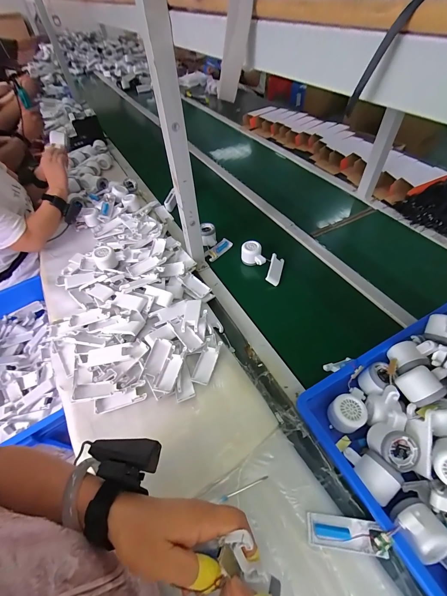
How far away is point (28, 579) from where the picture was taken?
7.41 inches

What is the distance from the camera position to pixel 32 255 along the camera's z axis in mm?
937

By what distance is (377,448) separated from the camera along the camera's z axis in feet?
1.416

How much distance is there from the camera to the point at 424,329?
21.90 inches

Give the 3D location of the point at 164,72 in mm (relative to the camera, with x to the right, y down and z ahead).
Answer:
(-111, -424, 501)

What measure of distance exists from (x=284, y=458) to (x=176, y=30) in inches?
30.02

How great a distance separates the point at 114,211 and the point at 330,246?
0.746 metres

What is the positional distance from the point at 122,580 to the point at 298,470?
31.9cm

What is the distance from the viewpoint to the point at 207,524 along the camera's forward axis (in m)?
0.238

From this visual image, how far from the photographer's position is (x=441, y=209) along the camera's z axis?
901 millimetres

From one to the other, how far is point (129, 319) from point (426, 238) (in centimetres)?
92.9

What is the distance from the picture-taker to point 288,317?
813 mm

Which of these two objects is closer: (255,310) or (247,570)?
(247,570)

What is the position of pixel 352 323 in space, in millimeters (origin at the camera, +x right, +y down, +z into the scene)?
(366, 71, 755)

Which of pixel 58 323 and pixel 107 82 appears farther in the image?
pixel 107 82

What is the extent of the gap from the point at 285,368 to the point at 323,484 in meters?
0.213

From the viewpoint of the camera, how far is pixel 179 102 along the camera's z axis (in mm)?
505

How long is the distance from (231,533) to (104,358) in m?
0.441

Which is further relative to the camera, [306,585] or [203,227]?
[203,227]

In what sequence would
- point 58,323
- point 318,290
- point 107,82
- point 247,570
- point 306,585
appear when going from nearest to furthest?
point 247,570 → point 306,585 → point 58,323 → point 318,290 → point 107,82

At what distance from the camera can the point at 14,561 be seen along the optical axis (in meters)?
0.190

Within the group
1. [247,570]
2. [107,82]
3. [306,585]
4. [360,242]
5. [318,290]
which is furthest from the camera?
[107,82]

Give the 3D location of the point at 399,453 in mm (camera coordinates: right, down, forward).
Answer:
(274, 242, 416)
